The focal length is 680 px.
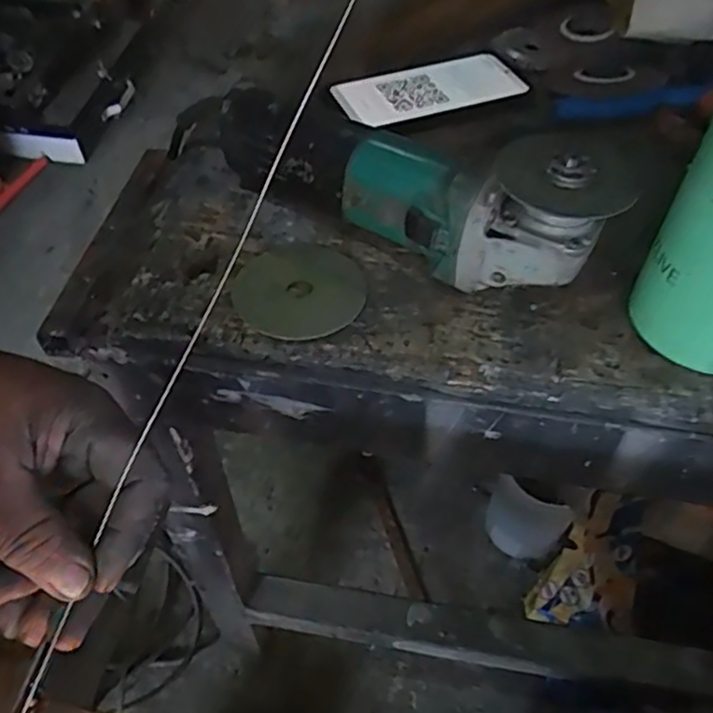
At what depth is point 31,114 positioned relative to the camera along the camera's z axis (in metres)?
1.465

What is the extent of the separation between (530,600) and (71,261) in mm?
1137

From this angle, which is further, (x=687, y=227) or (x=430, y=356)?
(x=430, y=356)

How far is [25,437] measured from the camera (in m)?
0.252

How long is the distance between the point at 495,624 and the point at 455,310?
0.505 meters

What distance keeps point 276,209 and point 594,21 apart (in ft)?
1.083

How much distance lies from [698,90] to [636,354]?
247mm

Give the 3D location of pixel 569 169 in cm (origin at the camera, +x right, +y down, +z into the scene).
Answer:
(11.0, -9.6, 34.9)

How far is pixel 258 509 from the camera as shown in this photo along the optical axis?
1.110 m

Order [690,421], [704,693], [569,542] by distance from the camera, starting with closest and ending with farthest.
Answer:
[690,421]
[704,693]
[569,542]

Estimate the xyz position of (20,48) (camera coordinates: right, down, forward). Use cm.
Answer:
(-74.7, -68.4, 150.8)

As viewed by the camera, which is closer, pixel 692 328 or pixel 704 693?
pixel 692 328

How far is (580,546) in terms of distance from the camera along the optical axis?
39.69 inches

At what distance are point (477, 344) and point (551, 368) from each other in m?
0.044

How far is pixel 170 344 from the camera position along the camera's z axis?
0.405 metres

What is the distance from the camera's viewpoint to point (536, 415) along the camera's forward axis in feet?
1.300

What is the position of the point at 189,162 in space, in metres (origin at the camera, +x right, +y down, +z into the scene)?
(-0.122, -0.142, 0.498)

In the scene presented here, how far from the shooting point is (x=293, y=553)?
109.9 cm

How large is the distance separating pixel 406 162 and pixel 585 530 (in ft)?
2.545

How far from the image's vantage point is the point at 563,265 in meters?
0.372

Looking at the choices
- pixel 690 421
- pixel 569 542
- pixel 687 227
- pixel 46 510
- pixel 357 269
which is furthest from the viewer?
pixel 569 542

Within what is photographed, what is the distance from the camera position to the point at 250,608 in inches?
31.13
